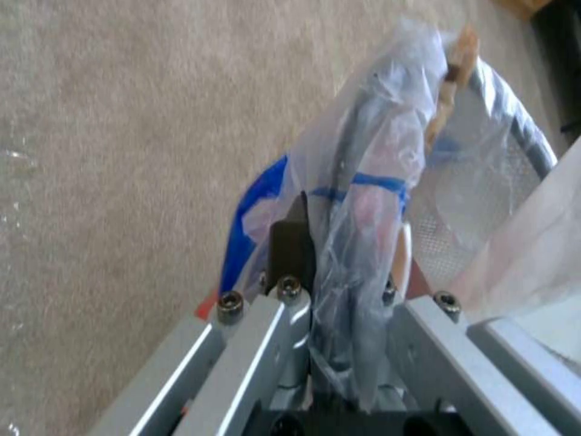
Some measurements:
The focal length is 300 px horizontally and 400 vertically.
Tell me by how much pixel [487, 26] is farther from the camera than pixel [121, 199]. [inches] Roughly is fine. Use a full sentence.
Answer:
With pixel [121, 199] set to zero depth, pixel [487, 26] sits at 35 inches.
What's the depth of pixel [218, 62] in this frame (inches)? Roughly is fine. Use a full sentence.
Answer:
From the viewpoint of this photo, pixel [218, 62] is 20 inches away.
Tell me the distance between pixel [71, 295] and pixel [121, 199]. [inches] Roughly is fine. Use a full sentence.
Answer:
The estimated distance from pixel [121, 199] to pixel [71, 295] is 4 inches.
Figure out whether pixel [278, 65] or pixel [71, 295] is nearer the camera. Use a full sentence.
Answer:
In this photo, of pixel [71, 295] and pixel [278, 65], the one closer to the camera is pixel [71, 295].
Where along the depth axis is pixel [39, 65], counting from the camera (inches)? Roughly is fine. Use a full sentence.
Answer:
Pixel [39, 65] sits 15 inches from the camera.
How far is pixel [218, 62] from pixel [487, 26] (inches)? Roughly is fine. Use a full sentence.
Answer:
Taking depth into account, pixel [218, 62] and pixel [487, 26] are 52 inches apart.
